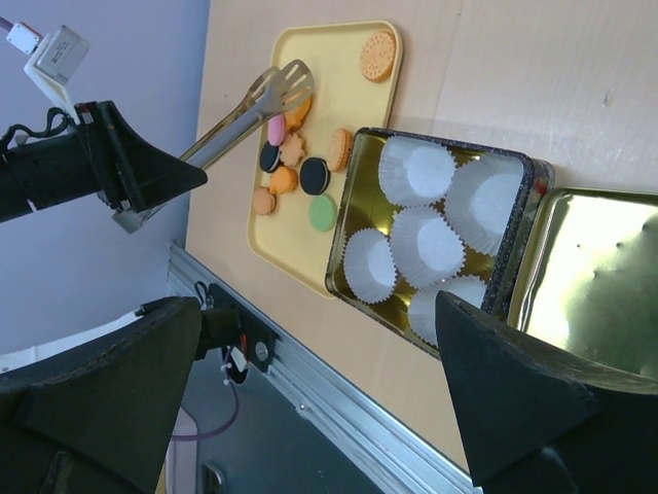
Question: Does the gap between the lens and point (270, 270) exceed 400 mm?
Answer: Yep

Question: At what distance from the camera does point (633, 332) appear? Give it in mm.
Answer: Its depth is about 275 mm.

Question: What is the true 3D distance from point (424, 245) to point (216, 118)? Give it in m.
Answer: Approximately 0.480 m.

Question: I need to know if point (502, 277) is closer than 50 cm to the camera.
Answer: Yep

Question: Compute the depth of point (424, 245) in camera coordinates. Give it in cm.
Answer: Depth: 36.2 cm.

